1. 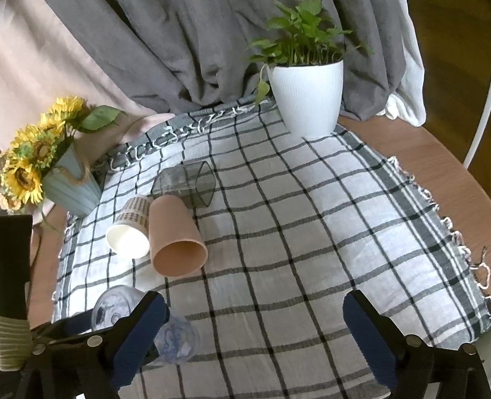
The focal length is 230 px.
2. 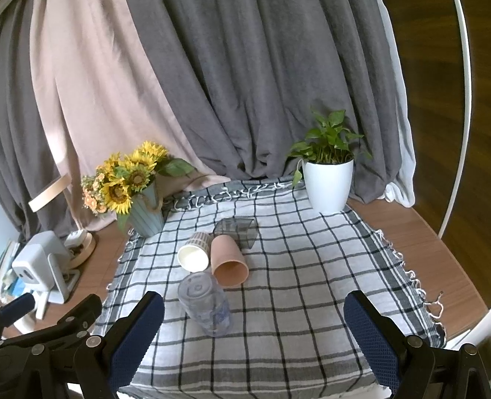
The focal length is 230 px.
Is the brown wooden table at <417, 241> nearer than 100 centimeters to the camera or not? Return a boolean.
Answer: True
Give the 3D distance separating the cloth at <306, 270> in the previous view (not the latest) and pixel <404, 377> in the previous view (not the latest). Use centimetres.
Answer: 22.1 centimeters.
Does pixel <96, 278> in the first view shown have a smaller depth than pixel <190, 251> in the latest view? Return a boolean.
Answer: True
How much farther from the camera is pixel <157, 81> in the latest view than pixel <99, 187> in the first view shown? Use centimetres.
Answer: 13.7 centimeters.
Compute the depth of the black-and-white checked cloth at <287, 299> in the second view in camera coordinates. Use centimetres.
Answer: 39.8 centimeters.
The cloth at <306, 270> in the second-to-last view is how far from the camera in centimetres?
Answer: 26.0 centimeters.
